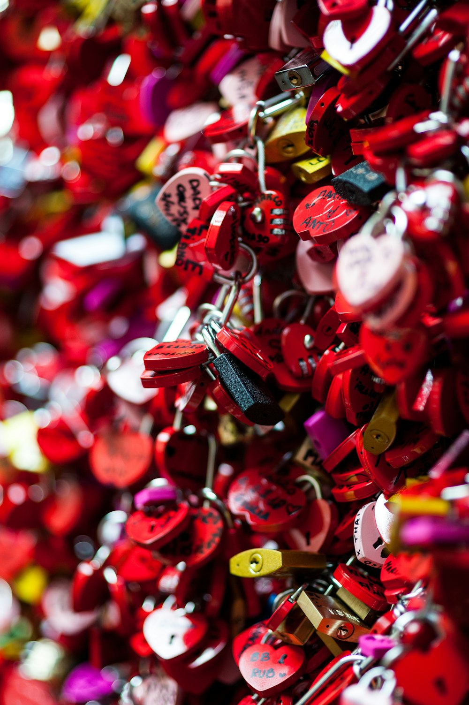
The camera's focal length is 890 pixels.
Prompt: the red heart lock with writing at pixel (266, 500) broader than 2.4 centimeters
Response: yes

